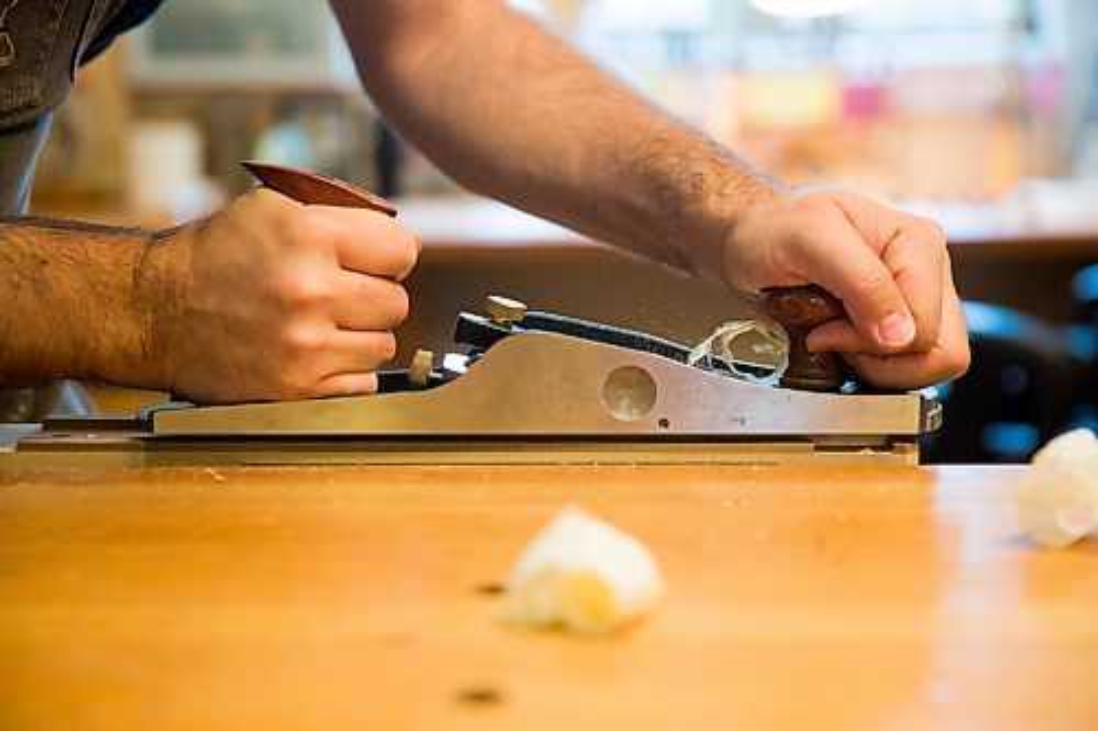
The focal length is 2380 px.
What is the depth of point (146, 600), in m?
0.826
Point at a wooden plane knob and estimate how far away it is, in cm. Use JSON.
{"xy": [798, 330], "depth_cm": 108.7}
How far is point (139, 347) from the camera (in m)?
1.057
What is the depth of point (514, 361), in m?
1.062
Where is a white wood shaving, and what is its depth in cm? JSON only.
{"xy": [583, 578], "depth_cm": 79.9}
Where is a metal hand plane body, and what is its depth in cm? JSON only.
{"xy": [572, 398], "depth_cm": 106.3}
